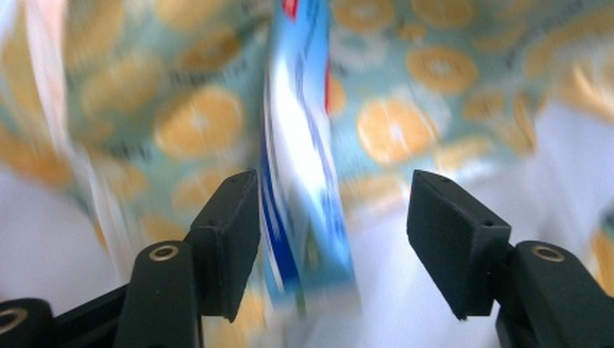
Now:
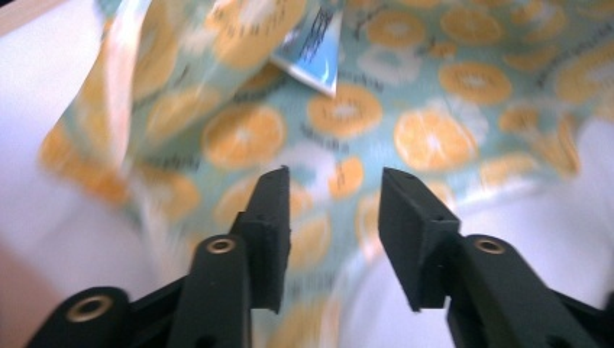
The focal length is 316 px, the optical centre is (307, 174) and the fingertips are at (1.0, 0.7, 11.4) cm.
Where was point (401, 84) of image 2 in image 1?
[367, 70]
